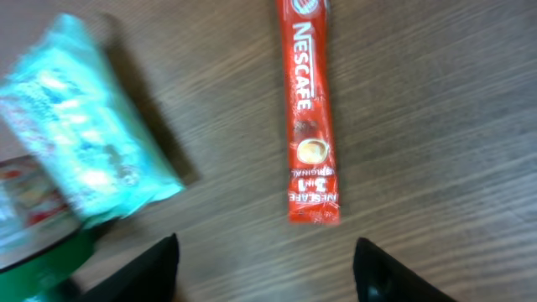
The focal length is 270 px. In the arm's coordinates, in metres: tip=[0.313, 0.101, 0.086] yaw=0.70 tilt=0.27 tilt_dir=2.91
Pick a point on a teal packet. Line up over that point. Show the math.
Teal packet: at (70, 113)
Going straight down, the gripper lands at: (286, 178)
Error right in the image ≈ -0.134 m
Error up in the image ≈ 0.040 m
Image right, in the arm's axes = (cos(yaw), sin(yaw)) = (cos(0.70), sin(0.70)) = (0.765, 0.644)
Image up, in the arm's axes = (-sin(yaw), cos(yaw)) = (-0.644, 0.765)
Move = error right × image right + error up × image up = -0.134 × (0.765, 0.644) + 0.040 × (-0.644, 0.765) = (-0.128, -0.056) m
Target = tip + move = (0.313, 0.101) + (-0.128, -0.056) = (0.185, 0.045) m
Distance to move = √((-0.128)² + (-0.056)²) = 0.140 m
Lined up already (within 0.02 m)? 0.140 ≥ 0.02, so no
